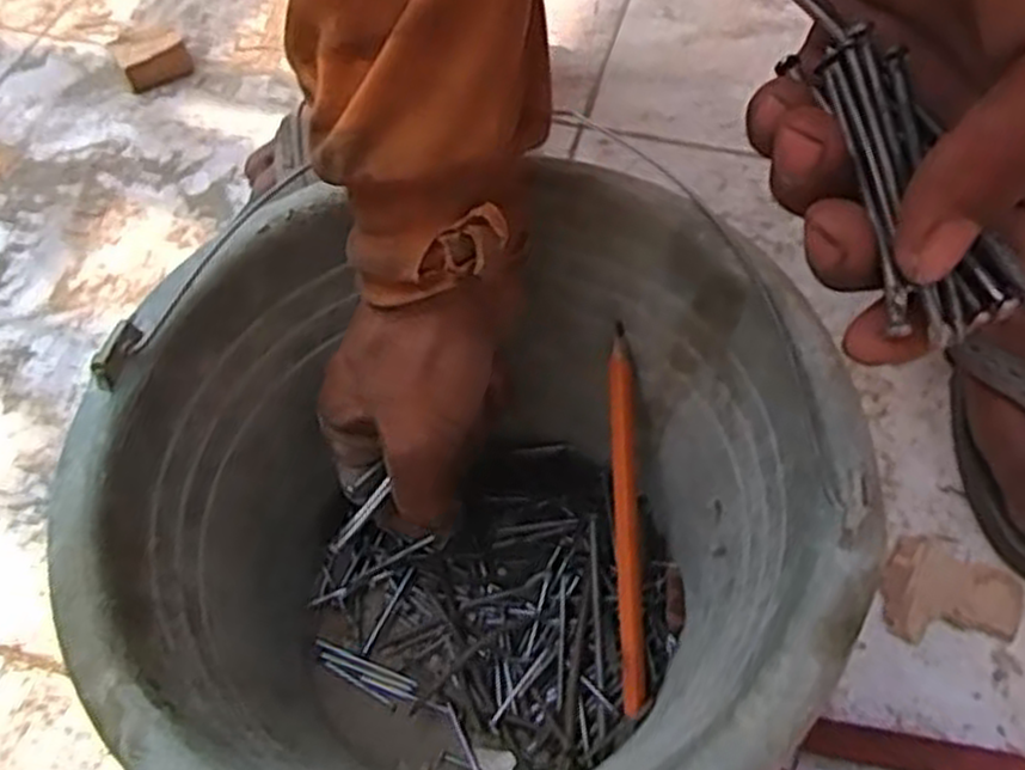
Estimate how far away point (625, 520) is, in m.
0.364
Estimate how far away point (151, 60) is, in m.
0.608
